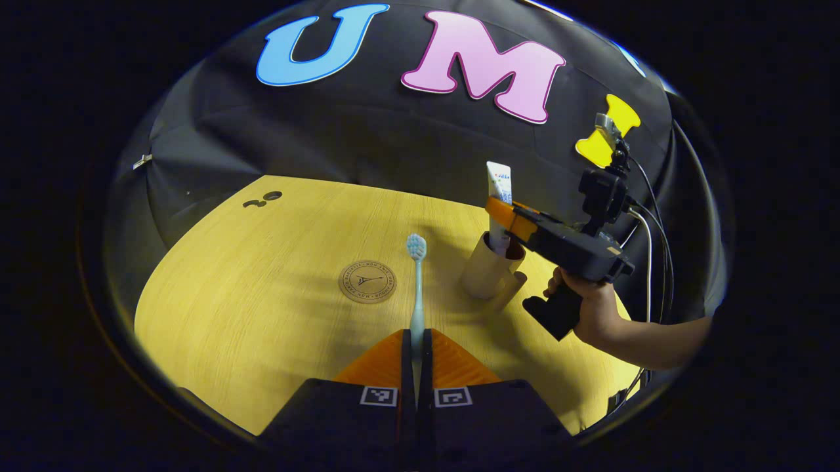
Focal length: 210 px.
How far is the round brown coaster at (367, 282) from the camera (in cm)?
31.9
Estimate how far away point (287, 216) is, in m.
0.387
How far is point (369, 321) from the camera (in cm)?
24.8
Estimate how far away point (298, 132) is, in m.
0.400
